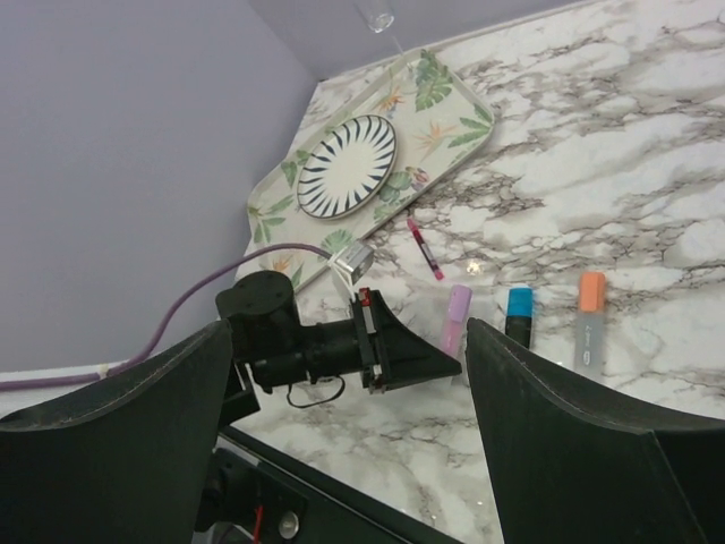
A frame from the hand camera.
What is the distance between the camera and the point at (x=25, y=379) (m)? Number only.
0.346
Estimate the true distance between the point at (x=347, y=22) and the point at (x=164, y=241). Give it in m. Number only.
0.521
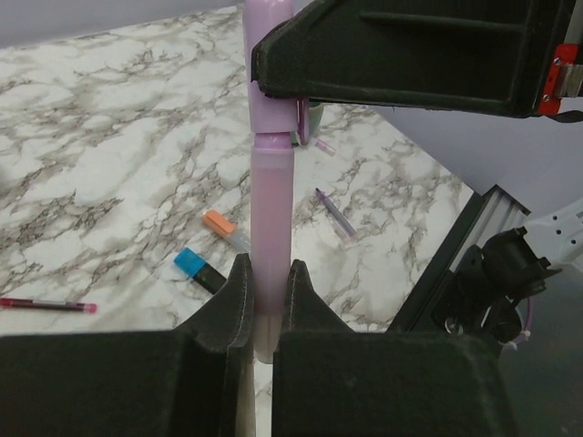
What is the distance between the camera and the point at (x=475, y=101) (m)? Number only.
0.114
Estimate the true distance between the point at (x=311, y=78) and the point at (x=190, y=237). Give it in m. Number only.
0.399
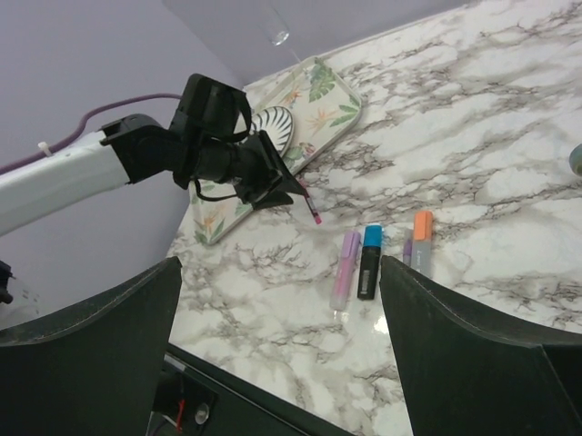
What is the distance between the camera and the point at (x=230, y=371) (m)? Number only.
0.571
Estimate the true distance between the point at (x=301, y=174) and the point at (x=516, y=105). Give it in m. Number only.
0.362
